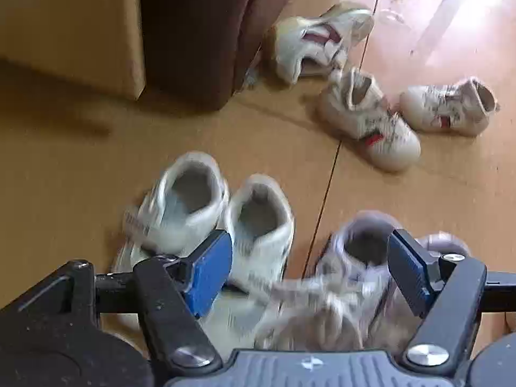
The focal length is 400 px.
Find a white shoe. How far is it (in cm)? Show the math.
Position in the image: (351, 105)
Endpoints: (329, 81), (416, 160)
Span in the image = √((416 − 329)² + (160 − 81)²) = 118 px
True span ≈ 13.5 cm
Distance = focal length × true span / span in the image = 400 × 13.5 / 118 = 45.8 cm
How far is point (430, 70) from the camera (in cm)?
58.9
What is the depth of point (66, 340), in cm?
5.6
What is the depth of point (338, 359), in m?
0.059
